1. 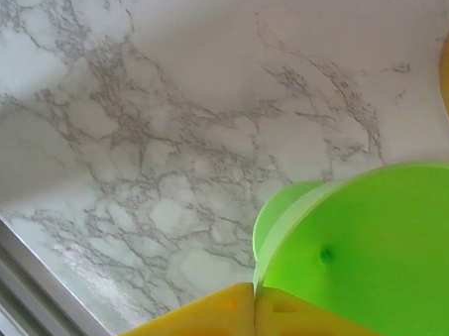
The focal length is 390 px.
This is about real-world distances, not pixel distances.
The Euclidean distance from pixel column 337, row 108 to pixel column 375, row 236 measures one hundred fifty-four millimetres.
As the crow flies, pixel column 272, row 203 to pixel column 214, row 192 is forty-one millimetres.
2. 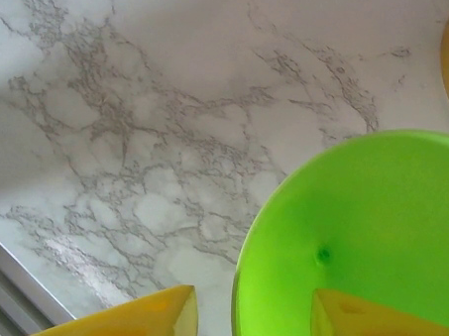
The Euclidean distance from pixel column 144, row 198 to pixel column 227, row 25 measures one hundred thirty-two millimetres.
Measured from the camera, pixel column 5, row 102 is two hundred seventy-five millimetres away.
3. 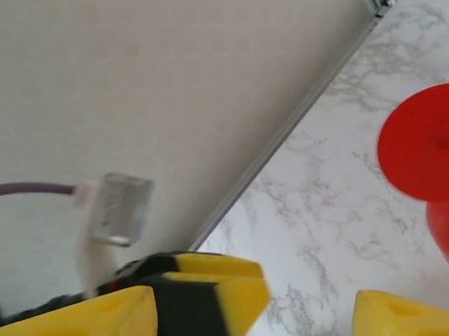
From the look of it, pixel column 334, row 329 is five hundred four millimetres from the camera.
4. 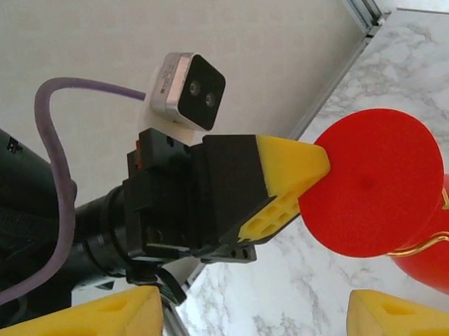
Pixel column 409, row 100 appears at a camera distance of five hundred ninety-three millimetres.
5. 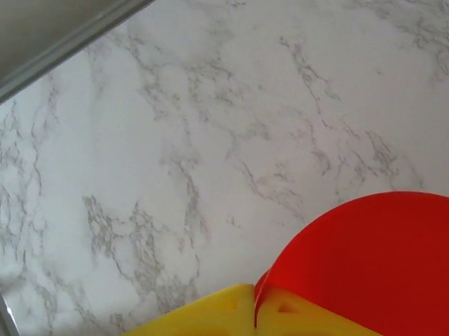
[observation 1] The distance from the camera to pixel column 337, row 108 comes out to two hundred seventy-five millimetres.
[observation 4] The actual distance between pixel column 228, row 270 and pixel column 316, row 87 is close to four hundred thirteen millimetres.
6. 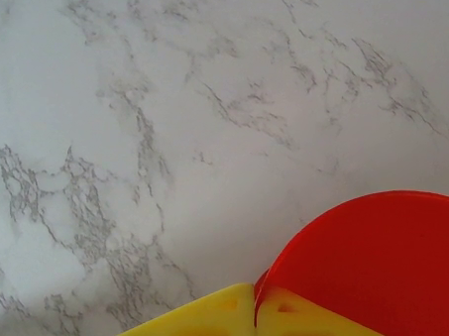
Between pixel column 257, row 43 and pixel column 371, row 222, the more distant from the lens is pixel column 257, row 43.
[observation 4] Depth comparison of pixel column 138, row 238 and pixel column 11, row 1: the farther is pixel column 11, row 1.
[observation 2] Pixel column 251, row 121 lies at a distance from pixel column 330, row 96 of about fifty-six millimetres.
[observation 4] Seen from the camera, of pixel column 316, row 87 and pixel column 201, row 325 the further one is pixel column 316, row 87.
